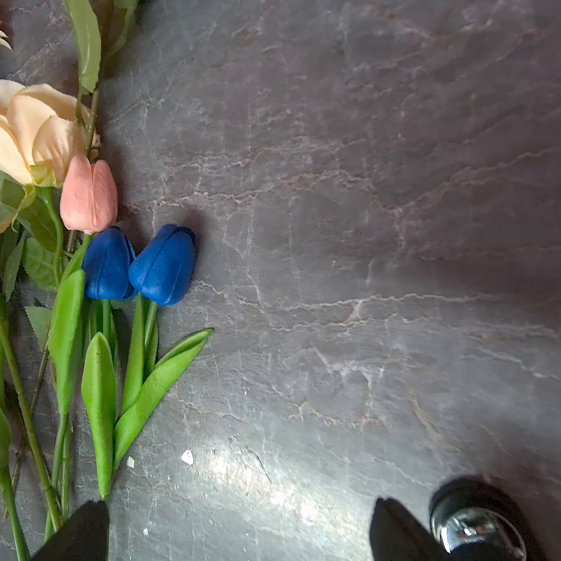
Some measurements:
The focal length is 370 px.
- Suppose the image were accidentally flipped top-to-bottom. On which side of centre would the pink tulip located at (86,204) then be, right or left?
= left
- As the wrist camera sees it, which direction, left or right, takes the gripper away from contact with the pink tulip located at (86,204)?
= right
